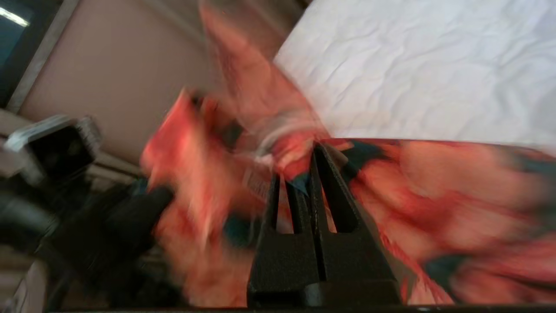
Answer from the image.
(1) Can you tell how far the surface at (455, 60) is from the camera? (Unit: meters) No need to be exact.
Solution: Looks like 0.47 meters.
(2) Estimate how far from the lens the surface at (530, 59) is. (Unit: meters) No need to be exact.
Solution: I'd estimate 0.39 meters.
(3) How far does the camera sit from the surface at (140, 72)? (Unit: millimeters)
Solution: About 1209 millimeters from the camera.
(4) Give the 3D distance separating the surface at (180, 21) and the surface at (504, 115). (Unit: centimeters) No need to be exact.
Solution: 119 centimeters
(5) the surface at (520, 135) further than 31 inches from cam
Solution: Nope
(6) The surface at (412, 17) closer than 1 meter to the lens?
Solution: Yep
